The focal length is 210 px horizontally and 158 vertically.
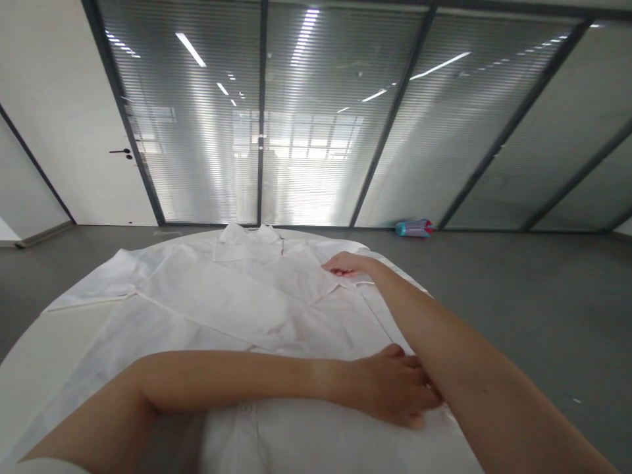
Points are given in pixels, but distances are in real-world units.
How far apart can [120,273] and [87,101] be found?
214.8 centimetres

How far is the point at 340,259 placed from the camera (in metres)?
0.507

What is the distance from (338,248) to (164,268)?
48.6 cm

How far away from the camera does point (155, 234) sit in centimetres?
175.2

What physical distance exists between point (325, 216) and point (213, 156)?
231.8cm

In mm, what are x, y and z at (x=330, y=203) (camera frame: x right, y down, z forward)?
(194, -650, 3191)

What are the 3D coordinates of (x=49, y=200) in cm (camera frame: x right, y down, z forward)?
(-275.8, -51.1, 163.7)

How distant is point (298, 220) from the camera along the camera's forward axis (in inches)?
134.13

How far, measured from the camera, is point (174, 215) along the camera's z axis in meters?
3.294

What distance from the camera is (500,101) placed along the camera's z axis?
2.116 m

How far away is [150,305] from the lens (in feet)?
1.144

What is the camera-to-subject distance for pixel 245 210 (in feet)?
13.896

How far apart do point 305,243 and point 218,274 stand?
0.294 m

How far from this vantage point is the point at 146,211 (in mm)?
1939

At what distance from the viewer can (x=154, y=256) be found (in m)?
0.474

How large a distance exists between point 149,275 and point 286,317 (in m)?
0.334

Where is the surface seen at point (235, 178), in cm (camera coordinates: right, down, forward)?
(-171.1, -165.2, 417.7)

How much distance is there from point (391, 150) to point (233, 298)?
2294mm
